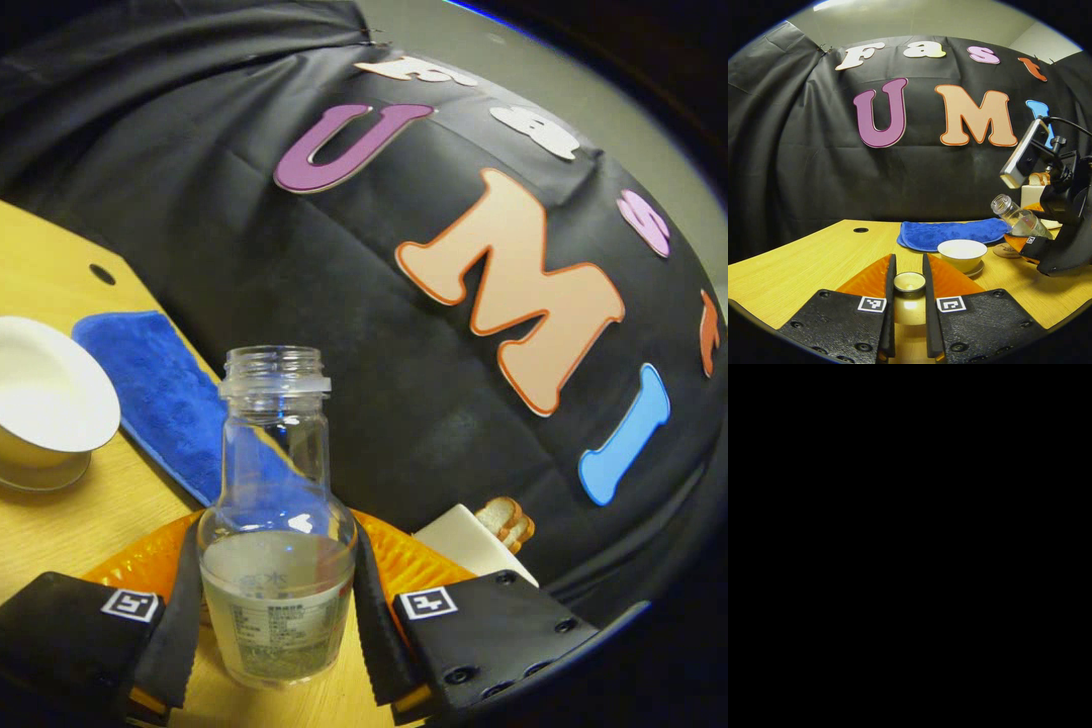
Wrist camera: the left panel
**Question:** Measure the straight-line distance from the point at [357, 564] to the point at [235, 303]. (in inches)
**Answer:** About 18.4 inches.

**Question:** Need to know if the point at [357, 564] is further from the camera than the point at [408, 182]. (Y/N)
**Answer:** N.

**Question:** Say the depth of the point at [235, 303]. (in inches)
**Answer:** About 18.6 inches.

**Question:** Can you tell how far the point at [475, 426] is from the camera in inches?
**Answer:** About 18.3 inches.

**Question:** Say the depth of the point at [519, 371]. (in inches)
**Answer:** About 18.1 inches.

